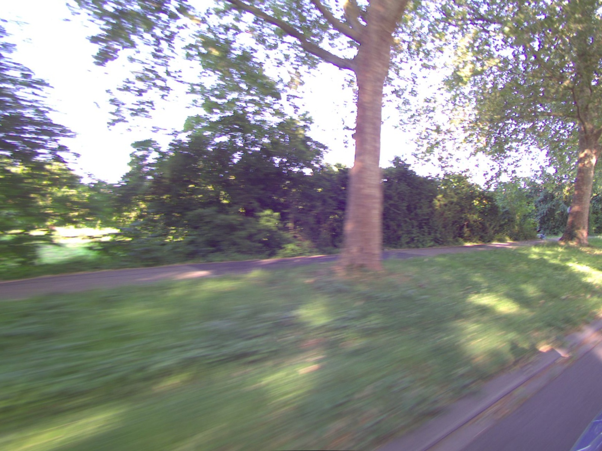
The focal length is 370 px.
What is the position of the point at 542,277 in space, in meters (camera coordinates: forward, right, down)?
(8.09, 5.37, 1.11)

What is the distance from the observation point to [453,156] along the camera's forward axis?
20.7 m

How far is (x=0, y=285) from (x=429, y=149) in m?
19.1

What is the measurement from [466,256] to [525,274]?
315cm

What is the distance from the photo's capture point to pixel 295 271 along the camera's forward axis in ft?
26.0

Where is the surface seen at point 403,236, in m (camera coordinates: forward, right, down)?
(17.81, 4.92, 0.50)

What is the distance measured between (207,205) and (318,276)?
8.99m

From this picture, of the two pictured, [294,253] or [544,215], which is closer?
[294,253]

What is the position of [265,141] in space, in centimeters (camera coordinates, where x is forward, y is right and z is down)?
(1486, -140, -322)

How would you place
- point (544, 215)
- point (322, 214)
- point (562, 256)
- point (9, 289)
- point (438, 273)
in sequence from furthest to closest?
point (544, 215) > point (322, 214) > point (562, 256) > point (438, 273) > point (9, 289)

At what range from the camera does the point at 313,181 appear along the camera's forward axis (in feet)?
54.5

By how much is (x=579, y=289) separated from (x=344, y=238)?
15.7 ft

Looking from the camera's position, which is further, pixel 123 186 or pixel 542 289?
pixel 123 186

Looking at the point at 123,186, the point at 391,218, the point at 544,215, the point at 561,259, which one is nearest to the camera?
the point at 561,259

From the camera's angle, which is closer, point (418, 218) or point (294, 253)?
point (294, 253)

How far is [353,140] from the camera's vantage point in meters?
8.53

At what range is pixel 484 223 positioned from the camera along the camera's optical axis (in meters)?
23.5

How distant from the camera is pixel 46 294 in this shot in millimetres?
5986

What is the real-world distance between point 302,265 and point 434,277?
9.51 ft

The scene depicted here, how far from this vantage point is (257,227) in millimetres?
12983

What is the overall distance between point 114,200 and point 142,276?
735 centimetres

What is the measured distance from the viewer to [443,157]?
21.0 metres

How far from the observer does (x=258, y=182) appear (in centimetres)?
1483
